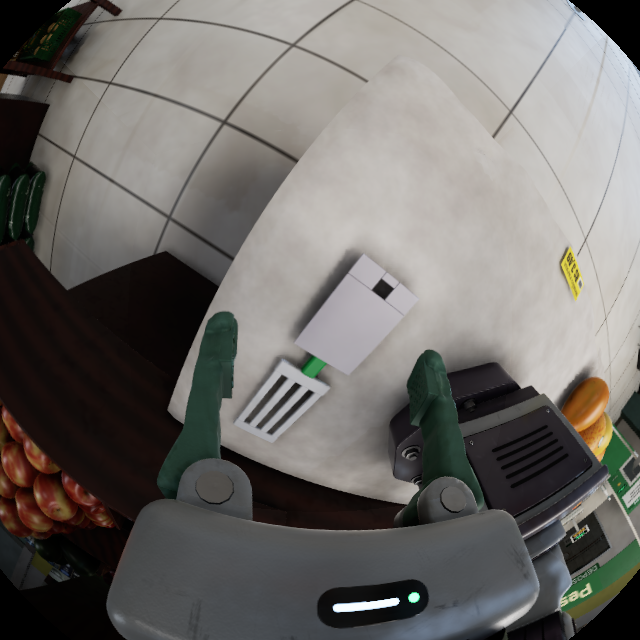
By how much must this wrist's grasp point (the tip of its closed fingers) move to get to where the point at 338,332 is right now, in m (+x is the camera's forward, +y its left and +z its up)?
(0.100, -0.013, 0.007)

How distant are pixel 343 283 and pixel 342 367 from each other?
0.091 metres

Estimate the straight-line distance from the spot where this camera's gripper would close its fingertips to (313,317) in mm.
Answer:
97

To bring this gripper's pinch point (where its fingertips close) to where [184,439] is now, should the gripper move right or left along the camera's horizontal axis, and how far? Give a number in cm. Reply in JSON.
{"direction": "left", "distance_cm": 4.3}

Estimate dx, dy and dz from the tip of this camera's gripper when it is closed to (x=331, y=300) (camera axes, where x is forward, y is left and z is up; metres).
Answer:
(0.086, -0.006, 0.036)

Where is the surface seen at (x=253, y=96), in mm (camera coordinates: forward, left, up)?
(630, 254, 854)

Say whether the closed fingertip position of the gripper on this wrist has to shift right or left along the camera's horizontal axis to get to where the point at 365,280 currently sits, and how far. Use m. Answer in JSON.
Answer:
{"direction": "right", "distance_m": 0.035}

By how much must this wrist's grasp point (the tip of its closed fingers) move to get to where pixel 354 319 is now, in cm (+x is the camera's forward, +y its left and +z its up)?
(9.4, -2.8, 1.9)

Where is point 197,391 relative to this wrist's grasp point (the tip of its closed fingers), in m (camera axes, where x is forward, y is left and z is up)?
(-0.060, 0.047, -0.006)

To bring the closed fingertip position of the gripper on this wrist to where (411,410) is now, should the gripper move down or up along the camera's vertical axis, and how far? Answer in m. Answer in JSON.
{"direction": "down", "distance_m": 0.027}

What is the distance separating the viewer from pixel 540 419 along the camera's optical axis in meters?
0.173

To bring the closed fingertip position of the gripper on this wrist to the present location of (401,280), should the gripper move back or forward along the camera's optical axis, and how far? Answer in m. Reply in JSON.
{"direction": "forward", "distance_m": 0.093}

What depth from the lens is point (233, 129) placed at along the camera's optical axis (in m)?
0.690

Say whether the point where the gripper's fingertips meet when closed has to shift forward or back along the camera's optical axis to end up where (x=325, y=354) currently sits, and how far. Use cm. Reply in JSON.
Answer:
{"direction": "forward", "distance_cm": 11.1}

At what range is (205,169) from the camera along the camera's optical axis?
753mm

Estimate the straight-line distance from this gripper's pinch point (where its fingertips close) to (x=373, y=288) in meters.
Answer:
0.119

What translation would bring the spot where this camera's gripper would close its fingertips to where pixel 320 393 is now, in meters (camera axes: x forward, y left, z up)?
(0.139, 0.004, -0.066)

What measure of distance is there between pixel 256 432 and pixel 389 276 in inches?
10.57

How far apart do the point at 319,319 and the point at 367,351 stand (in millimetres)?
60

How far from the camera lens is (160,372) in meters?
0.371
